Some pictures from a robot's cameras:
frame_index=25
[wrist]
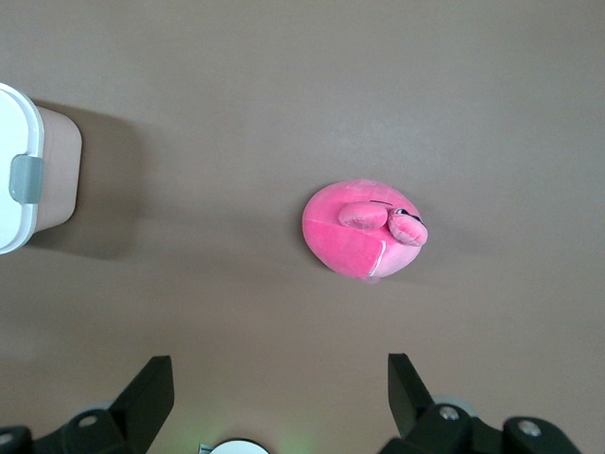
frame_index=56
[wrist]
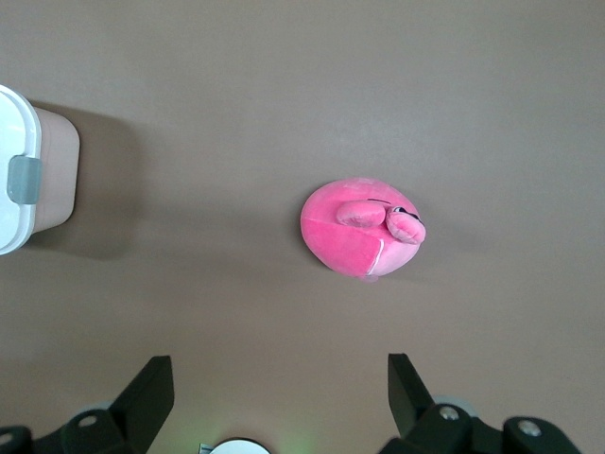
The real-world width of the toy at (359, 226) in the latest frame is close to seventeen centimetres.
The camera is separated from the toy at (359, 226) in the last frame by forty-eight centimetres.
